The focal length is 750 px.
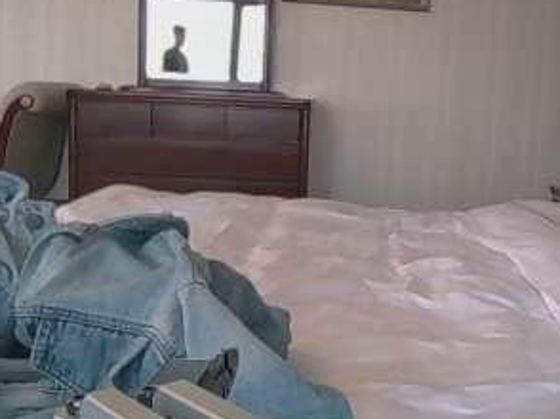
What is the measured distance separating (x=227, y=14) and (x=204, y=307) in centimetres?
353.8

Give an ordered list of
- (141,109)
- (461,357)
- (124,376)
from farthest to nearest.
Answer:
(141,109)
(461,357)
(124,376)

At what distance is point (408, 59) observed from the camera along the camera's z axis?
4.062 m

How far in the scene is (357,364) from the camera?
95.6cm

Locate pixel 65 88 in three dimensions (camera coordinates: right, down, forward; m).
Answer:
(-1.013, -0.583, 3.721)

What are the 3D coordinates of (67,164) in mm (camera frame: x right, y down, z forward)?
(-1122, -243, 4174)

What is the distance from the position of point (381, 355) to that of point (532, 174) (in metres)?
3.420

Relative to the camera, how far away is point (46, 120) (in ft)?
12.288

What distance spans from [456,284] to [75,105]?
9.319 ft

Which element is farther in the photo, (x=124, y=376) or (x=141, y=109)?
(x=141, y=109)

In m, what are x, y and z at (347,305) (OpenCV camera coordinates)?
(0.110, 0.153, 1.193)

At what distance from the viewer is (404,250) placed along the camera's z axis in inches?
63.83

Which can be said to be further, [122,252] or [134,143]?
[134,143]

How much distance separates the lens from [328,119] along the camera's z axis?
414.2 centimetres

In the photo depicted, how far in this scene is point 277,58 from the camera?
13.464 ft

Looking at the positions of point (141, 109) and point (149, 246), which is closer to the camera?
point (149, 246)

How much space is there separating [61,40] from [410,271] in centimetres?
325.4

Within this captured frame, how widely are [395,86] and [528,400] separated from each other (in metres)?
3.405

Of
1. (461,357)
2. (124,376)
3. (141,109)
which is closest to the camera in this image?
(124,376)

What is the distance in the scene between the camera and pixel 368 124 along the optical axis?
13.559 feet

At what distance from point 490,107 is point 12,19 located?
263.0 centimetres

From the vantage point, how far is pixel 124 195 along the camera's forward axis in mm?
2091

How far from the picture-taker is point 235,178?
3725mm
